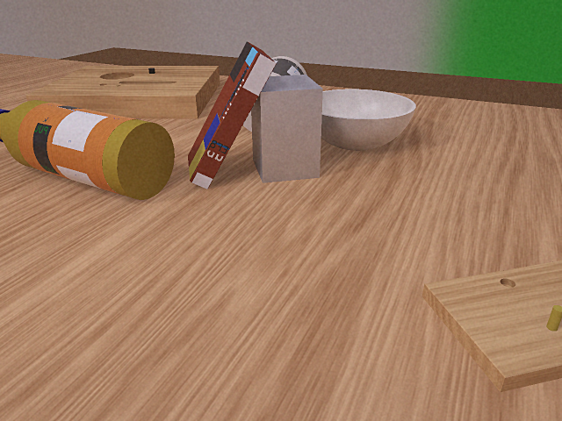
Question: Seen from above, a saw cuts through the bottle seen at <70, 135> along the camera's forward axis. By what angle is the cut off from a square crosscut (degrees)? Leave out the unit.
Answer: 30

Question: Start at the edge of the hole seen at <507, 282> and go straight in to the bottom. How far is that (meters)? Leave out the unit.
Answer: 0.004

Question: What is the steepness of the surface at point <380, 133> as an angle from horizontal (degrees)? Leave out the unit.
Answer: 64

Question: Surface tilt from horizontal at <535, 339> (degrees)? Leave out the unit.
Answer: 0

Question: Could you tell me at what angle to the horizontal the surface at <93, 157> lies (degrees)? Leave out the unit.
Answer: 73

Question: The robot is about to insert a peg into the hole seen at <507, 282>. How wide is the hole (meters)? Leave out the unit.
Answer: 0.008

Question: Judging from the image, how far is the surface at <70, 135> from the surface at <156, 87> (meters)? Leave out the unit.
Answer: 0.243

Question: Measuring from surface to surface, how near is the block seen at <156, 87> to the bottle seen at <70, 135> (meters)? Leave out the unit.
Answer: 0.105

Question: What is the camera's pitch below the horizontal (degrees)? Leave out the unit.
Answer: 28

